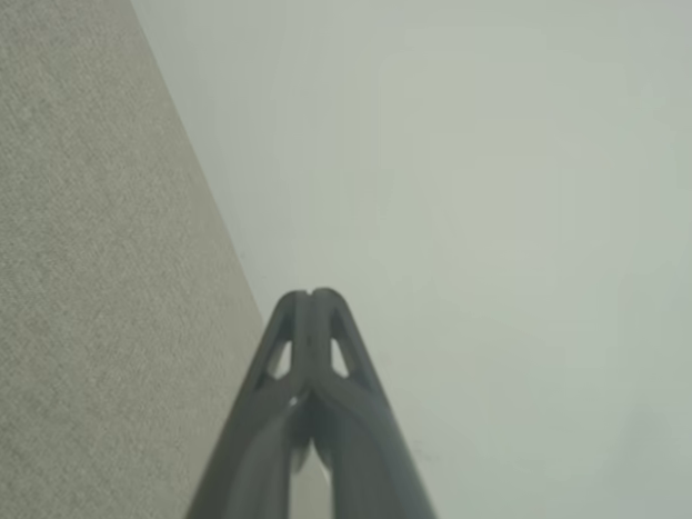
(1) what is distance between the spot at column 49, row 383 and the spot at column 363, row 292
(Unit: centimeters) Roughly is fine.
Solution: 55 cm
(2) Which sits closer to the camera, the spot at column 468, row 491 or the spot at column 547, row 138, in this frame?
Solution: the spot at column 547, row 138
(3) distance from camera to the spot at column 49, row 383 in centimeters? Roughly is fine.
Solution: 21 cm
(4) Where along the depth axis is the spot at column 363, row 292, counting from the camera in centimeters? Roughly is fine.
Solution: 74 cm
